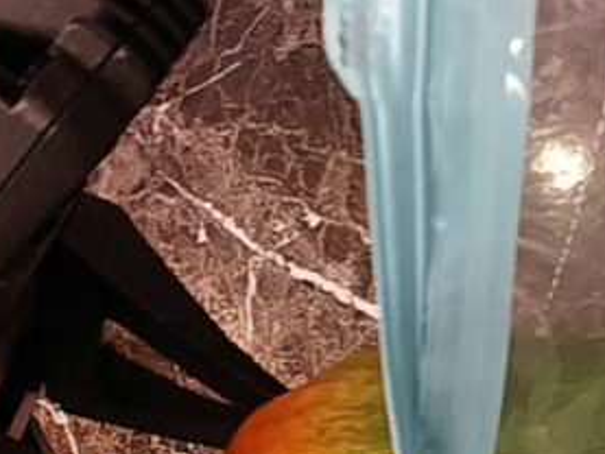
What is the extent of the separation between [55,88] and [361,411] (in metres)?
0.08

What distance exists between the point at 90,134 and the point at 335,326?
9.83 inches

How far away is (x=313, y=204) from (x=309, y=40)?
0.09 metres

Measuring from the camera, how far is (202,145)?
0.40m

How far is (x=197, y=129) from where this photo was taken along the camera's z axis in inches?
16.00

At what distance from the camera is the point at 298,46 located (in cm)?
37.4

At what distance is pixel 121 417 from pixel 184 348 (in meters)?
0.04

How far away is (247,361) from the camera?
0.562 ft

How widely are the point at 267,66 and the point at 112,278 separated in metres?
0.24

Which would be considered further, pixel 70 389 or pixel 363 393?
pixel 70 389

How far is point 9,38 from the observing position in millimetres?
82

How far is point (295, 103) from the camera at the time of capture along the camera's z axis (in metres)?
0.37

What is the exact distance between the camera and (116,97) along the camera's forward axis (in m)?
0.08

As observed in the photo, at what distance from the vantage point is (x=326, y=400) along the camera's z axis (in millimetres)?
138

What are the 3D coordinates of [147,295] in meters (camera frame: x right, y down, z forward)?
(-0.034, 0.015, 0.163)

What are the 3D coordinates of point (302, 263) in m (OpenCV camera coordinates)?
(0.000, 0.016, 0.343)

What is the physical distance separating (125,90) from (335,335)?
0.820ft

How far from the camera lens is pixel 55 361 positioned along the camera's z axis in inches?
7.16

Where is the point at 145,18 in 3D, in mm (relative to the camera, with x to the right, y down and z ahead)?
(-20, -25, 88)
